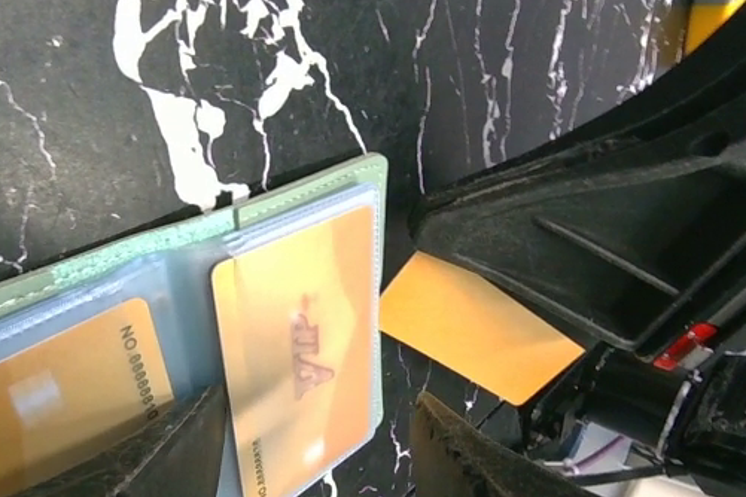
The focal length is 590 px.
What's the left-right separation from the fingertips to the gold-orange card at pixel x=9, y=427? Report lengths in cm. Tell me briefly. Approximately 5.7 cm left.
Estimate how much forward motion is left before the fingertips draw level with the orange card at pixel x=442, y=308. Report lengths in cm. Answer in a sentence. The orange card at pixel x=442, y=308 is 5.5 cm ahead.
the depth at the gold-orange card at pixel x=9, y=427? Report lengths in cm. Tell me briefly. 10.9 cm or so.
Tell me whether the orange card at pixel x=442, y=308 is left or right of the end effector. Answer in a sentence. Pretty sure it's right.
